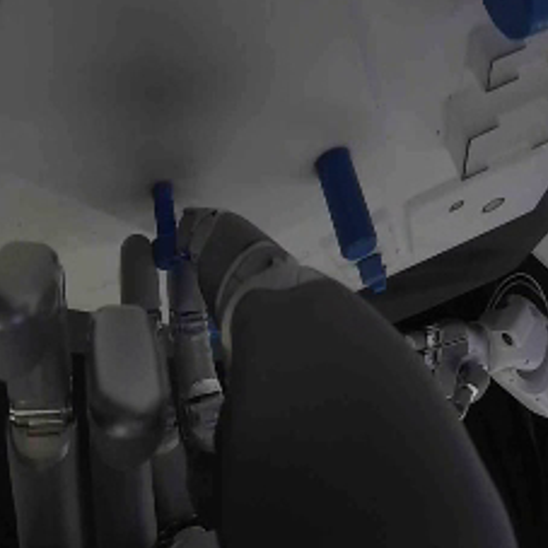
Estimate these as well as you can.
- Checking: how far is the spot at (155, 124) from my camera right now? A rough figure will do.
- 10 centimeters
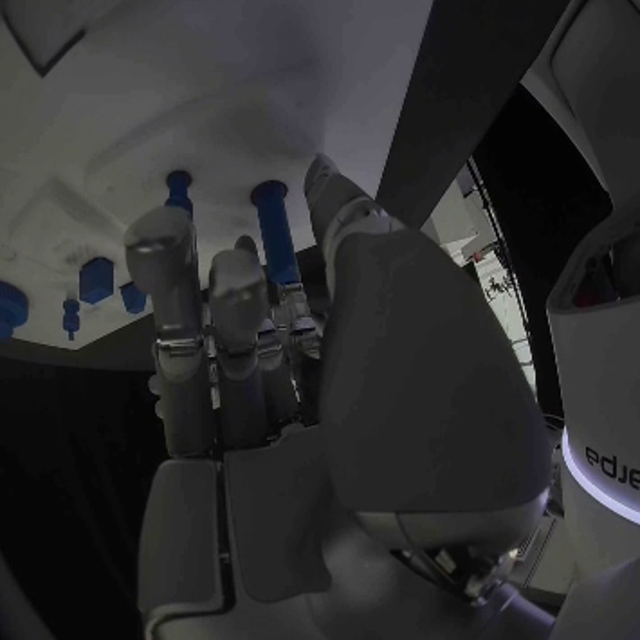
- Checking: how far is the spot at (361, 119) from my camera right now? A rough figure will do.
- 11 centimeters
